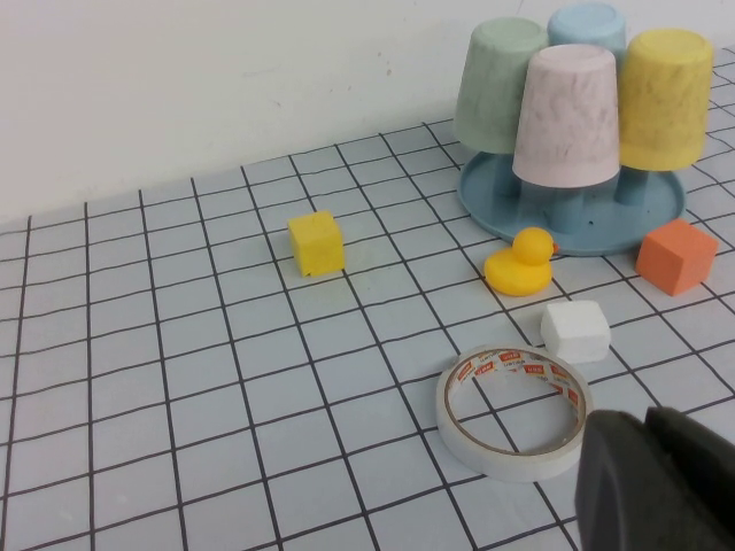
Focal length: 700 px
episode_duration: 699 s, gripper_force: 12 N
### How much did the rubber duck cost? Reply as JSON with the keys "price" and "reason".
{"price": null, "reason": "The photo doesn't show what it cost."}

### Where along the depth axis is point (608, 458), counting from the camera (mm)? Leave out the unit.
98

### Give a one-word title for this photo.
Tabletop

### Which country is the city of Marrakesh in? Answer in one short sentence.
Marrakesh is in Morocco.

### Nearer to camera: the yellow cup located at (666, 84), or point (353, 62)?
yellow cup located at (666, 84)

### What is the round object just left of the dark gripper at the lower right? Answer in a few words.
A roll of tape

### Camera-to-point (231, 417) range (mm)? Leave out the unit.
439

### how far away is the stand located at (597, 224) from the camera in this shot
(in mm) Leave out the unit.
578

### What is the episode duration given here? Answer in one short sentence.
The episode duration is 699 s.

